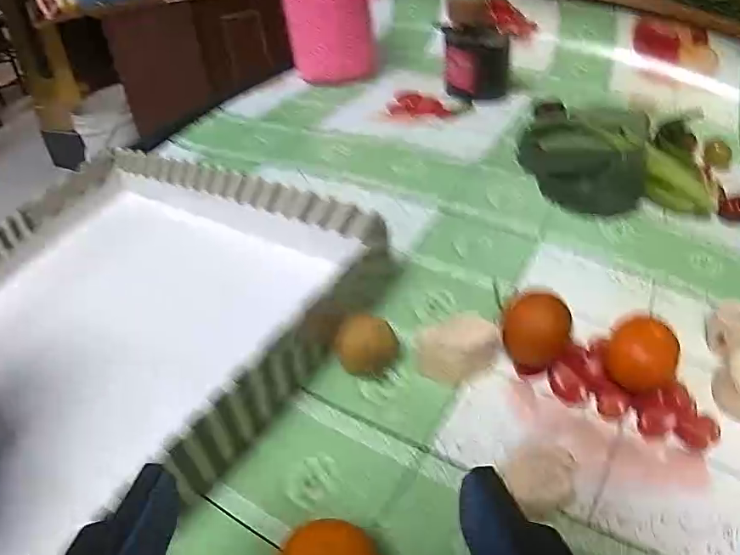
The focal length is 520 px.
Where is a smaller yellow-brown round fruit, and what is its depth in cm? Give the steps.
Location: (365, 341)
Edges: (333, 345), (398, 345)
Size in pixels = 398 - 333 = 65 px
Real size ≈ 2.6 cm
Distance from the camera = focal length × real size / size in pixels = 520 × 2.6 / 65 = 20.8 cm
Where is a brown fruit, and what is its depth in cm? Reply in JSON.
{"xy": [535, 322], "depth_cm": 18.9}
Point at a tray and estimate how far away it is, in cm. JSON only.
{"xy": [148, 310], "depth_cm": 25.9}
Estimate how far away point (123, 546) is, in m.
0.083
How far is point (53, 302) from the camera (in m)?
0.275
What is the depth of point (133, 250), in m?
0.298
